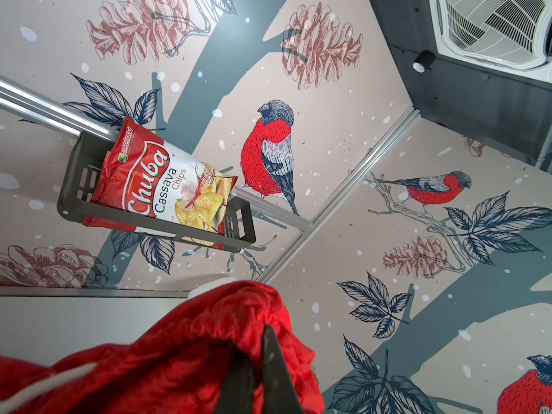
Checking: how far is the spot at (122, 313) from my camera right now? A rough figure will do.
It's 60 centimeters away.
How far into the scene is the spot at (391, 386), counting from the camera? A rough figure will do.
It's about 70 centimeters away.
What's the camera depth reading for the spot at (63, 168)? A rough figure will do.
Roughly 42 centimeters.
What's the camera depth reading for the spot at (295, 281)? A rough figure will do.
97 centimeters from the camera.
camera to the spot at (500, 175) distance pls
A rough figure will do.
I'd estimate 67 centimeters.
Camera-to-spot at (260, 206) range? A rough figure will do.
Estimated at 75 centimeters.
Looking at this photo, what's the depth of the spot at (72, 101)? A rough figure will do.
37 centimeters from the camera.
